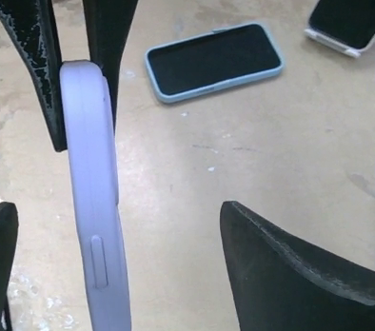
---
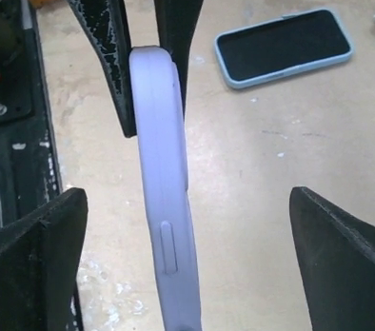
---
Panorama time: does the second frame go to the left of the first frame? yes
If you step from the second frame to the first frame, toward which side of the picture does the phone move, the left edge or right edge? left edge
